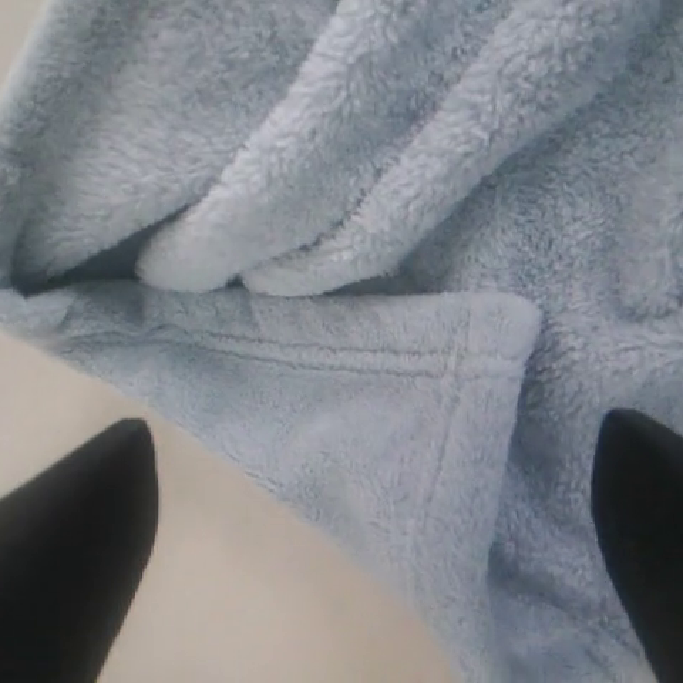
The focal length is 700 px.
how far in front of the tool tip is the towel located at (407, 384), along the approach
3.2 in.
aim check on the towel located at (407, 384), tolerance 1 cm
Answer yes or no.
No.
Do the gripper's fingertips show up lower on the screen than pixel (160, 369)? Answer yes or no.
Yes.
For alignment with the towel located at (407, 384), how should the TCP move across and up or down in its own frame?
0.3 in right; 0.8 in down.
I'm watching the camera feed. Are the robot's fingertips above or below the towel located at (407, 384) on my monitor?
Below.
